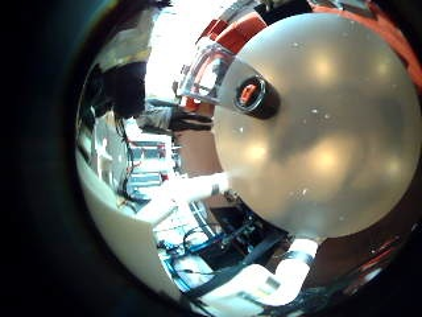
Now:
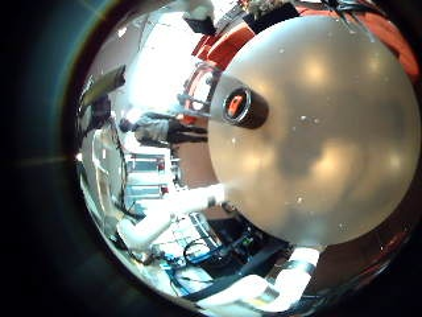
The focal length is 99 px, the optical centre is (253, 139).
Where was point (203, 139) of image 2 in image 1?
[205, 127]
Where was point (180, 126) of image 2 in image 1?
[182, 113]
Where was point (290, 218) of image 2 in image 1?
[293, 209]
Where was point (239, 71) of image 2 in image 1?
[251, 60]
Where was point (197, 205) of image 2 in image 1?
[201, 193]
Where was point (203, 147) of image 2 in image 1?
[205, 136]
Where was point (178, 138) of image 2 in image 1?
[180, 125]
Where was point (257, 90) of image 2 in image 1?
[270, 80]
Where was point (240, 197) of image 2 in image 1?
[244, 186]
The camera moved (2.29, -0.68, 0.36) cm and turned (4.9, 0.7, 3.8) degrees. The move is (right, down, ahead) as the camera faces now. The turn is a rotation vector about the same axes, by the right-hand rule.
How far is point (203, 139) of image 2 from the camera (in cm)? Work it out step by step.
Same point in image 1: (205, 127)
Lens distortion: small
Without the rotation = (205, 127) rotated by (-4.9, -0.7, -3.8) degrees = (203, 139)
Parallax in x = 203 − 203 = 0 px, too small to triangulate
Depth by eye ≈ 168.8 cm
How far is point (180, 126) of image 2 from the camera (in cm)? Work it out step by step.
Same point in image 1: (182, 113)
Lens distortion: too large to triangulate
Depth by eye ≈ 134.4 cm
